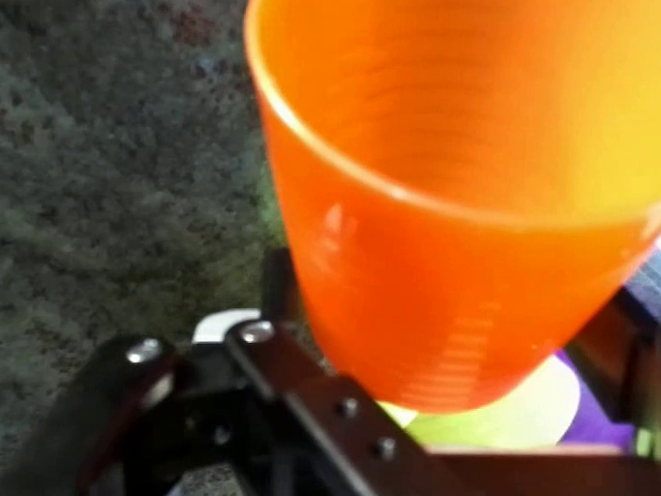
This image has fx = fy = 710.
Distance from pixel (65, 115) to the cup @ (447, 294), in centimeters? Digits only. 16.1
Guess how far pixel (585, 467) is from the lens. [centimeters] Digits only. 9.8
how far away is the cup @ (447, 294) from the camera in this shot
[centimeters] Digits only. 10.5
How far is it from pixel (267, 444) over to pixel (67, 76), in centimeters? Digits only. 15.7
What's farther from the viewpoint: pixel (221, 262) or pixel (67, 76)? pixel (221, 262)
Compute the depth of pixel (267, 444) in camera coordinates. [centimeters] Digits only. 9.9
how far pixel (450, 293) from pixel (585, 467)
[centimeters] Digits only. 2.9
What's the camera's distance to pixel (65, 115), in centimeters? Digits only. 22.1
